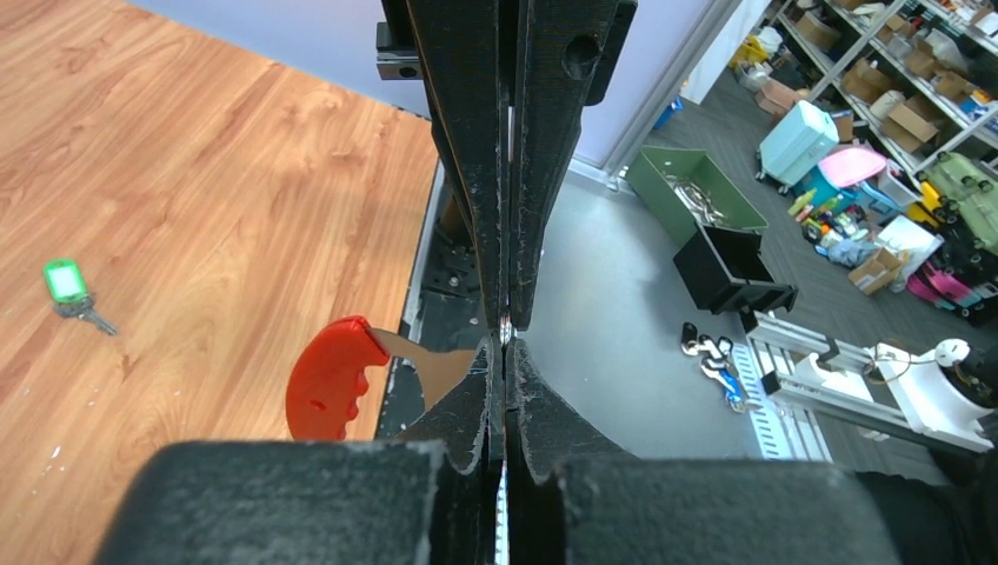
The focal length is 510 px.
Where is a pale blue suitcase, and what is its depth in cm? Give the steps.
Location: (798, 144)
Edges: (773, 129), (813, 166)
Apparent size = sqrt((813 - 773)**2 + (166 - 129)**2) = 54 px
Actual size ~ 37.4 cm
Depth = focal length * actual size / apparent size = 510 * 37.4 / 54 = 353.2 cm
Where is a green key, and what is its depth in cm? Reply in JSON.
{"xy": [67, 288], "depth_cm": 41.5}
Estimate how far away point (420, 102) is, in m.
0.831
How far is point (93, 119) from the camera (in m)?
0.536
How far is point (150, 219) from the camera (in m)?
0.490
